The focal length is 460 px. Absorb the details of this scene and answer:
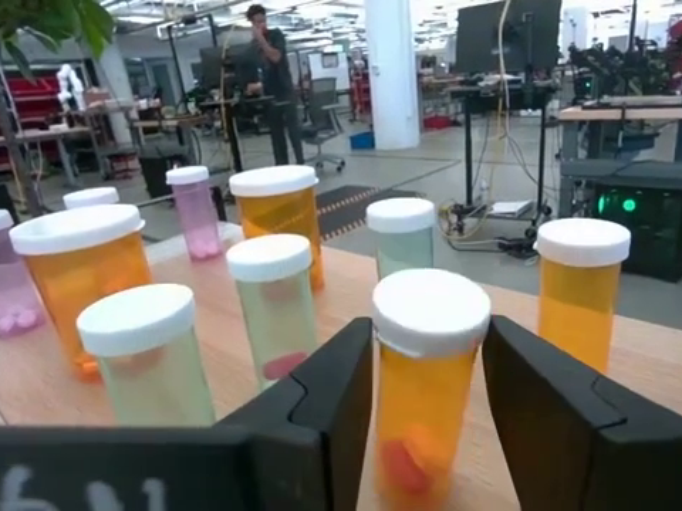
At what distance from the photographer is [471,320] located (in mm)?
90

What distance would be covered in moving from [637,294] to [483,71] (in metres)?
1.38

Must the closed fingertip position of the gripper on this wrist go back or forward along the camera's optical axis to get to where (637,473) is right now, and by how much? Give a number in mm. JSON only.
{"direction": "back", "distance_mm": 60}

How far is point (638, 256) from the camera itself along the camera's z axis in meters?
1.98

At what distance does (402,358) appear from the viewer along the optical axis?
9.5 cm

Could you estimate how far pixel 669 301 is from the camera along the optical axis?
165.9 centimetres

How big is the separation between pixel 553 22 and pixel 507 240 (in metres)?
1.11

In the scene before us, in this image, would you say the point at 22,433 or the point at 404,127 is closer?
the point at 22,433

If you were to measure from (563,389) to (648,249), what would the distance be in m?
2.32

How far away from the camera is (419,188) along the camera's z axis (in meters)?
3.19

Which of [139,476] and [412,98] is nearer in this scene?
[139,476]

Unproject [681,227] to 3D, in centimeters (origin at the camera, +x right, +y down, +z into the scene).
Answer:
(146.8, -12.0, 183.1)

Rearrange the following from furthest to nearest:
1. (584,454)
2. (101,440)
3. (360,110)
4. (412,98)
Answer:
(360,110) → (412,98) → (584,454) → (101,440)

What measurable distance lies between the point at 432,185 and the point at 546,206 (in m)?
0.98

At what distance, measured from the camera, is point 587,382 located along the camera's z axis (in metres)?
0.07

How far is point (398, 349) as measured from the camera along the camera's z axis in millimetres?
95

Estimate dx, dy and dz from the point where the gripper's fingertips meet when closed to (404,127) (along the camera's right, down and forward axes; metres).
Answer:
(0.579, -1.217, 4.131)

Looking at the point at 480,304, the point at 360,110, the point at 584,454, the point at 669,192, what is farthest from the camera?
the point at 360,110

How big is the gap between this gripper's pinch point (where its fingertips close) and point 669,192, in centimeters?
223.7

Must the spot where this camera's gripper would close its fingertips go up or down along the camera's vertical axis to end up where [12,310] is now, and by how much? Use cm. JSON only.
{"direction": "down", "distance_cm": 3.7}

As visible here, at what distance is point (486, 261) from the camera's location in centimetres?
212.0

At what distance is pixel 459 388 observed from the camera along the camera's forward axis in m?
0.10

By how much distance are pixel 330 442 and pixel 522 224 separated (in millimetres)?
2617

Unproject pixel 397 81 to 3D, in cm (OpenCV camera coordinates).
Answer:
(52.2, -158.8, 415.0)

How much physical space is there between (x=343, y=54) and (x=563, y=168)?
3.27 metres

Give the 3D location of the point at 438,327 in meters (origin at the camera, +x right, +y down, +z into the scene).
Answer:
(0.020, 0.014, 0.090)

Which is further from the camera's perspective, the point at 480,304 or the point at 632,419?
the point at 480,304
